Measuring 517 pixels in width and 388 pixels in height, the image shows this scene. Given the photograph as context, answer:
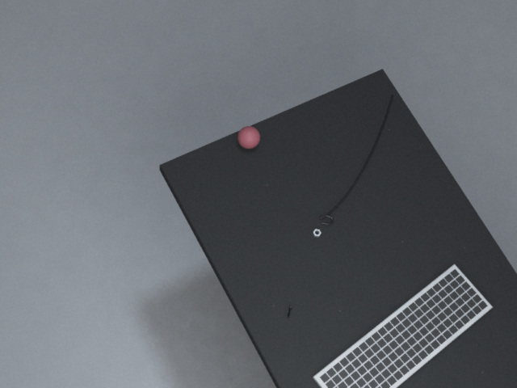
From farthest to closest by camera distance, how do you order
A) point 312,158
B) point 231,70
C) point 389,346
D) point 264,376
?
point 231,70 → point 264,376 → point 312,158 → point 389,346

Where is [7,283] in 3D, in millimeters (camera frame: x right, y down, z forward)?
(-777, 277, 2890)

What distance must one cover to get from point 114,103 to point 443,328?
5.040ft

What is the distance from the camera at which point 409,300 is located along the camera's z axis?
2.12 meters

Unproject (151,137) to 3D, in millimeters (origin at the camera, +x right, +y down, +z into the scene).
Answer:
(-360, -189, 3141)

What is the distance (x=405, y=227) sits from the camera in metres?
2.21

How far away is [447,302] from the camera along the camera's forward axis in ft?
6.97

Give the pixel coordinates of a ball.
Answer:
(248, 137)

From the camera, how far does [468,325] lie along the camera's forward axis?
6.929 feet

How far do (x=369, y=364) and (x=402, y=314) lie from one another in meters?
0.14

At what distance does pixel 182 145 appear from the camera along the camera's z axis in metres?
3.14

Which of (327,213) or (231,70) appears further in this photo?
(231,70)

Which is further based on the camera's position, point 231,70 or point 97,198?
point 231,70

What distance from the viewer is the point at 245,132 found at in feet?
7.25

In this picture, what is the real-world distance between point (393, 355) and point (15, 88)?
1726 mm

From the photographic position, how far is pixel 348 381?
6.657ft

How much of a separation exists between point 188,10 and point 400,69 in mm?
791

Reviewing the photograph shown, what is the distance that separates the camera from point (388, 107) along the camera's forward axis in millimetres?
2329
